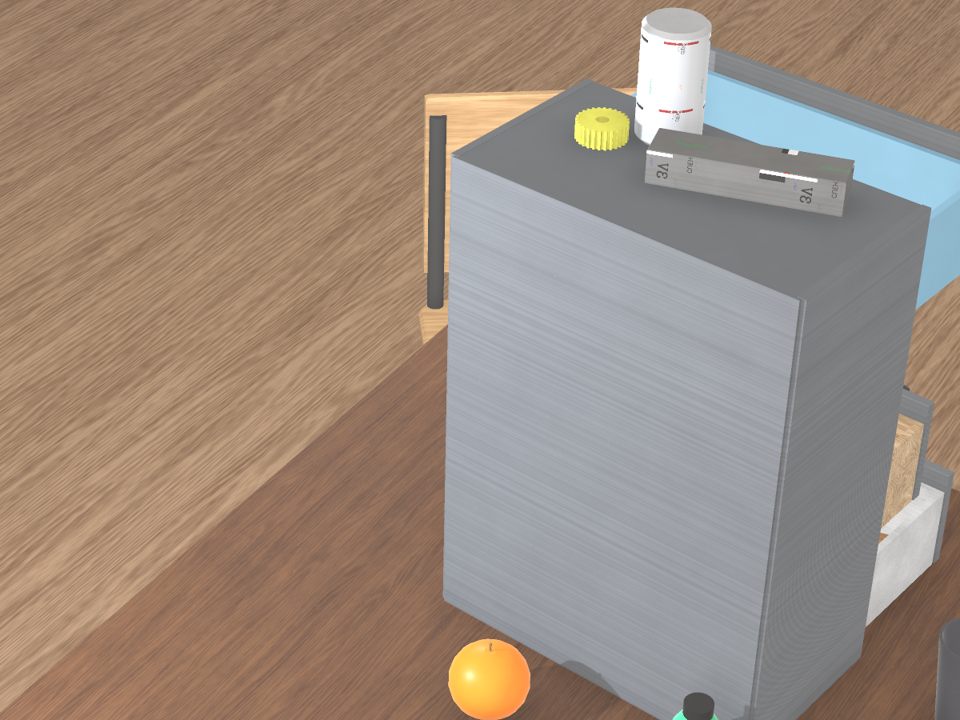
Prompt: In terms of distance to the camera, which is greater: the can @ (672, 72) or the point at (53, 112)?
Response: the point at (53, 112)

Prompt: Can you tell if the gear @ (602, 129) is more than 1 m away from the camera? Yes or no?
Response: yes

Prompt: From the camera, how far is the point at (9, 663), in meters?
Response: 3.63 m

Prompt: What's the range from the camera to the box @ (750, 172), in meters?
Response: 2.01 m

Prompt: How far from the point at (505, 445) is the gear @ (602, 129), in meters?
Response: 0.34 m

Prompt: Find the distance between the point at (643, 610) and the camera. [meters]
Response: 2.19 m

